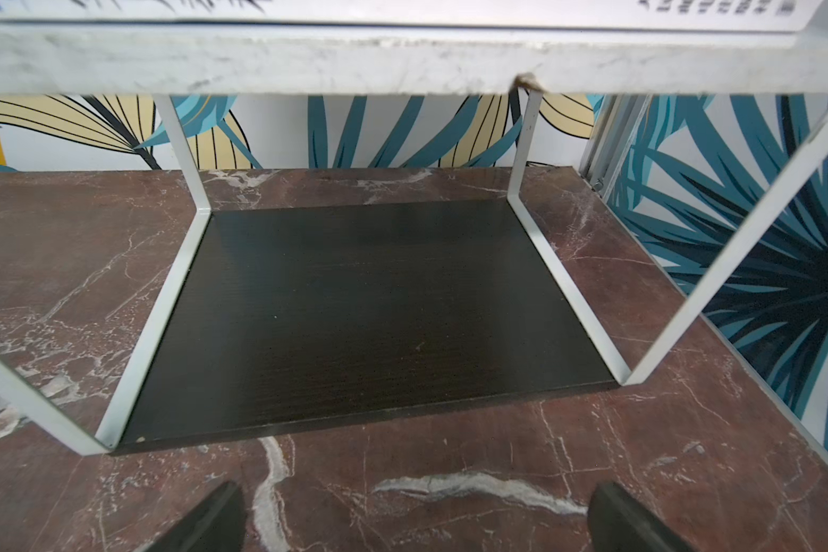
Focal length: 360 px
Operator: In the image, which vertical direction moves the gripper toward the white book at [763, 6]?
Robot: up
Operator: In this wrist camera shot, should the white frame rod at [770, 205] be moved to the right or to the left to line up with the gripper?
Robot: left
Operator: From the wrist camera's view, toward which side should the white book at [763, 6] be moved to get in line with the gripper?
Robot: left
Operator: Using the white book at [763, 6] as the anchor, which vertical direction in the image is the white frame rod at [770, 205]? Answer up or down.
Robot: down
